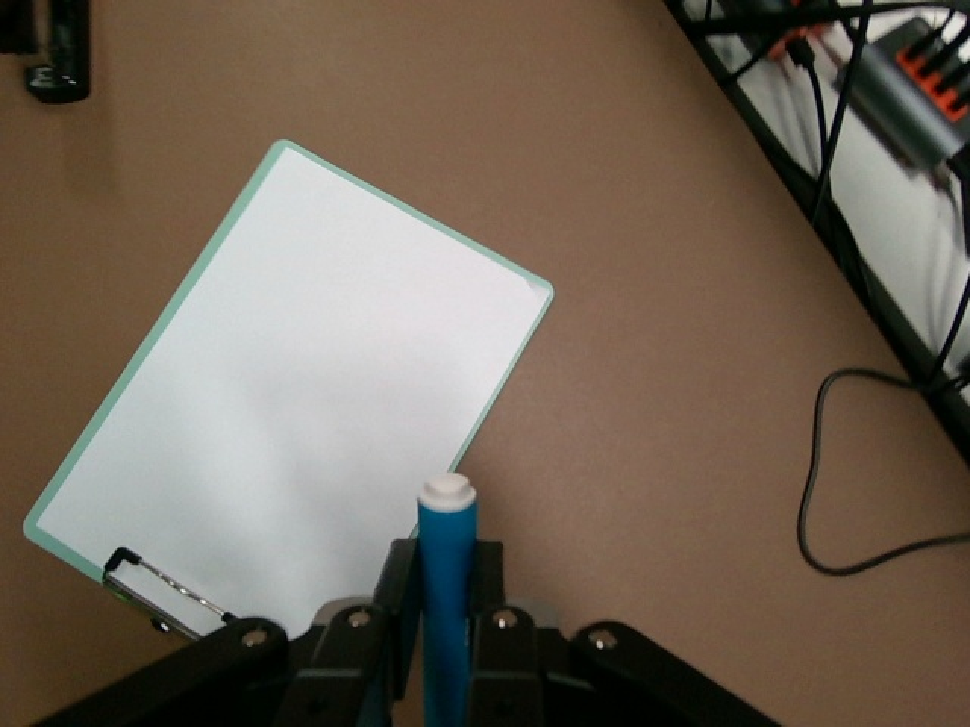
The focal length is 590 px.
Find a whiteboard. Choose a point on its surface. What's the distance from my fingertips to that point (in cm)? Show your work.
Where the fingertips would meet: pixel (450, 579), depth ≈ 16.4 cm
Whiteboard: pixel (328, 359), depth ≈ 38.4 cm
Ahead = object depth - fingertip depth = 38.4 - 16.4 = 22.0 cm
Right of the fingertips ≈ -9.4 cm
Down from the fingertips ≈ -6.4 cm
Straight-line distance = √(ahead² + right² + down²) = √(22.0² + (-9.4)² + (-6.4)²) = 24.8 cm
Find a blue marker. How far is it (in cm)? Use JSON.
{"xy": [446, 500], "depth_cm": 14.8}
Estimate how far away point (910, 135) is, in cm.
39.4
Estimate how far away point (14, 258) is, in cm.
39.8
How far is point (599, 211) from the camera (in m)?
0.400
